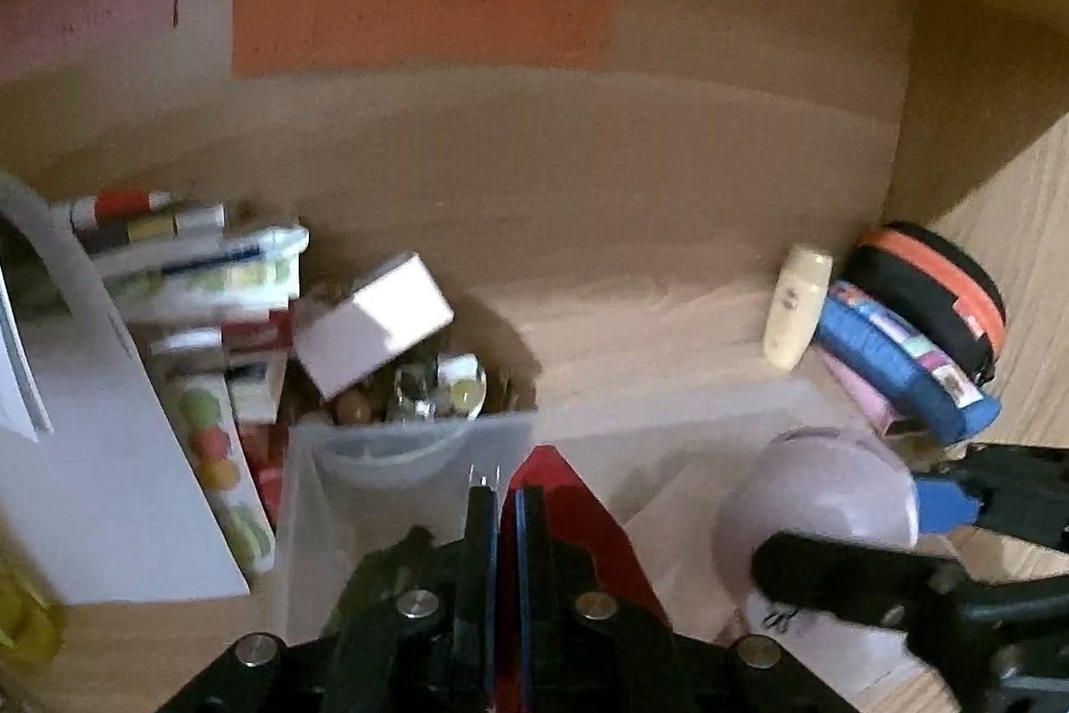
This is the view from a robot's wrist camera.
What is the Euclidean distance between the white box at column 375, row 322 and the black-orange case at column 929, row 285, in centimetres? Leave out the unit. 39.4
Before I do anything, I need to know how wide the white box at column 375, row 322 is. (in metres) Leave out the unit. 0.035
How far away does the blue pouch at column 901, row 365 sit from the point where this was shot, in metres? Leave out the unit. 0.299
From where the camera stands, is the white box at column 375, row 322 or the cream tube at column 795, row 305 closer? white box
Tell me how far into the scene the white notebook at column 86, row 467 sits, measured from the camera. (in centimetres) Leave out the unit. 15.2
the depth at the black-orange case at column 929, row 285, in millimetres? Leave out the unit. 303
